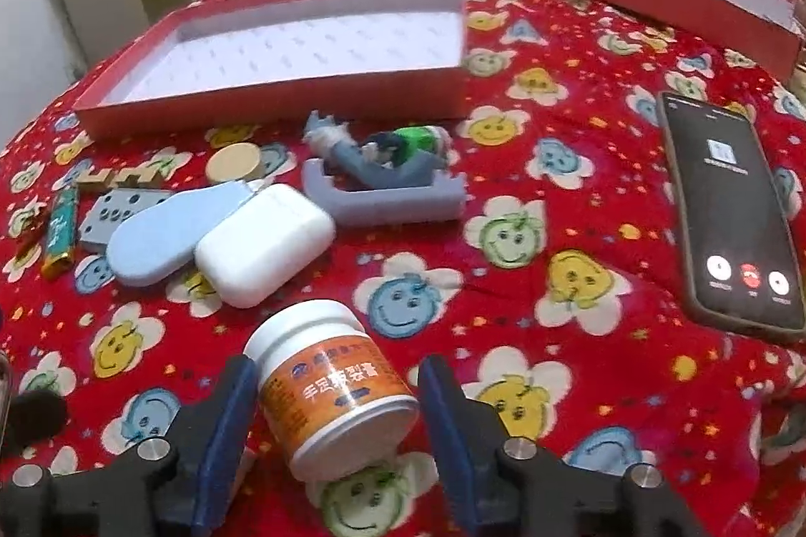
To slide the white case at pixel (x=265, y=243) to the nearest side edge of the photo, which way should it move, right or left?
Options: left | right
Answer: left
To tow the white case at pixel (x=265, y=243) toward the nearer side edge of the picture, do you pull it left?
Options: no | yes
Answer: yes
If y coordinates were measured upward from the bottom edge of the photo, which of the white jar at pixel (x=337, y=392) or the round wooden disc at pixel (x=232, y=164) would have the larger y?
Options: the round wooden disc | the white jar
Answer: the round wooden disc
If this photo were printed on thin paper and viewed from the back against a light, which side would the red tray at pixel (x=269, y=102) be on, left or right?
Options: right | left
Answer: right
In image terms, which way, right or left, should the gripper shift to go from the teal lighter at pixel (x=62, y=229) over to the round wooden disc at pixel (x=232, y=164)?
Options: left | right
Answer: right
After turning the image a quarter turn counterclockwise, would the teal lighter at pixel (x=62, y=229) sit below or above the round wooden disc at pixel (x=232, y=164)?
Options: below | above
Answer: below
